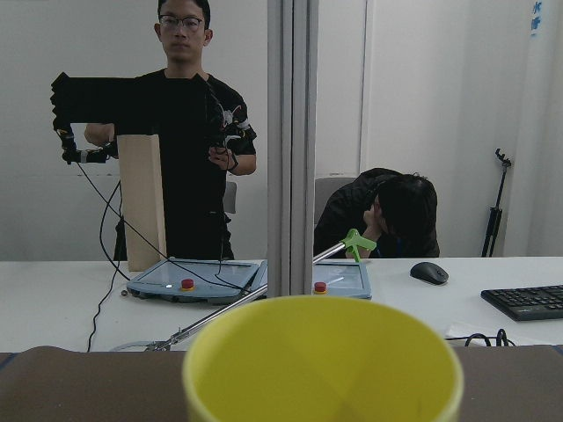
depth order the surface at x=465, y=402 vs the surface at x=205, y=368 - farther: the surface at x=465, y=402
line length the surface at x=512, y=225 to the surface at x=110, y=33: 2.46 m
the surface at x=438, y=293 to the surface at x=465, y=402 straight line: 0.58 m
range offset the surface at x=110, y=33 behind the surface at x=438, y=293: 1.20 m
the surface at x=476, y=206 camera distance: 2.55 m
